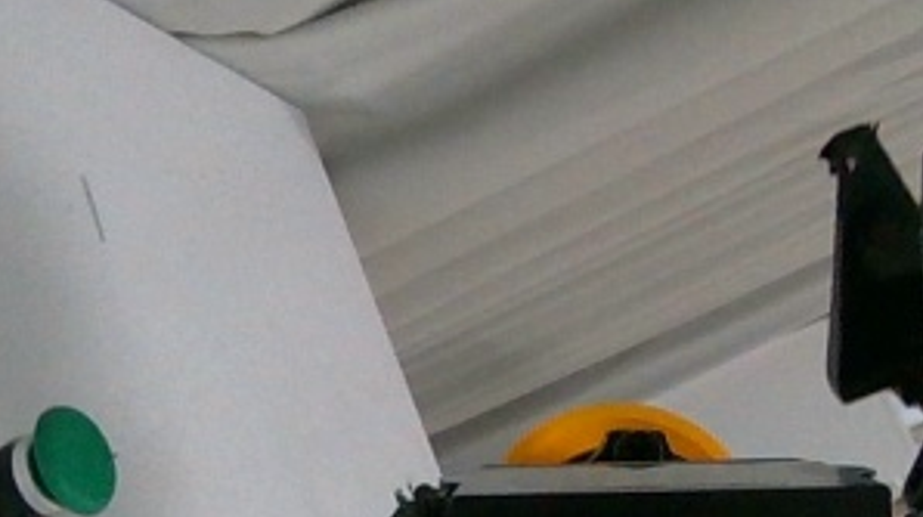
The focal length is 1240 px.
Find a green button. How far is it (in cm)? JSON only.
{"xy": [75, 472], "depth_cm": 40.9}
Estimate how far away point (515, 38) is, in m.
0.969
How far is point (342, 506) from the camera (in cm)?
76.6
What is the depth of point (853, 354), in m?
0.290
